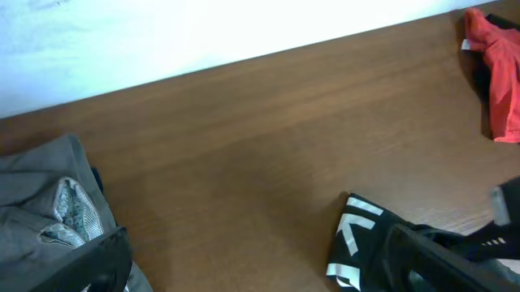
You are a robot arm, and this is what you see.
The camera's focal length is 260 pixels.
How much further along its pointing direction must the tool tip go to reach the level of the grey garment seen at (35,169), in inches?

8.1 in.

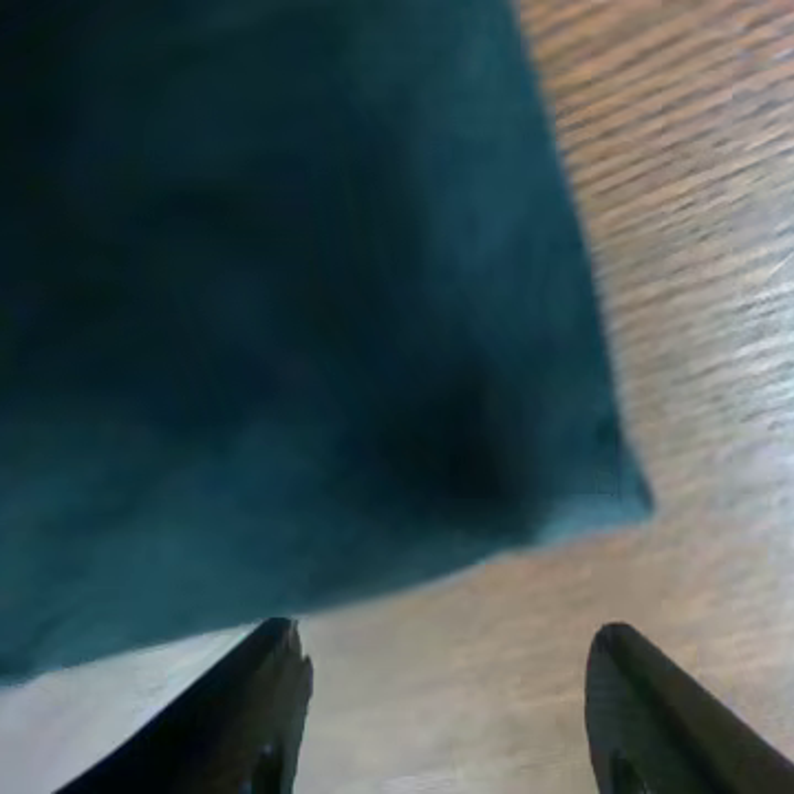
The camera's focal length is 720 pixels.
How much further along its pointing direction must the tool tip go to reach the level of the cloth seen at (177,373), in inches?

1.6 in.

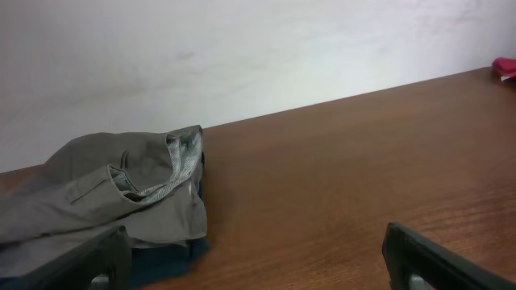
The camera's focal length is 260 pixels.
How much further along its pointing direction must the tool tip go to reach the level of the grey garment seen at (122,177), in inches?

6.5 in.

